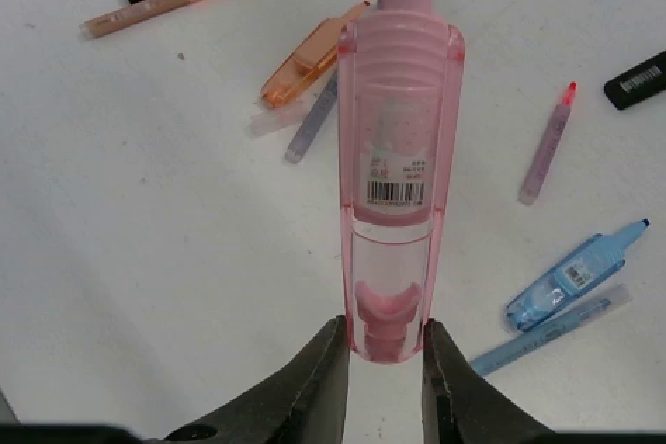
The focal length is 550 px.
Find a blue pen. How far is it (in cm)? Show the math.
Position in the image: (597, 259)
Endpoints: (566, 255), (591, 288)
Size in pixels = √((591 − 566)² + (288 − 255)²) = 41 px
Real size ≈ 2.5 cm
Depth = focal length × real size ÷ size in pixels = 550 × 2.5 ÷ 41 = 33.5 cm
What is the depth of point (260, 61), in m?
0.40
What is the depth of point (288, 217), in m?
0.36
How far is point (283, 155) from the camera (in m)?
0.38
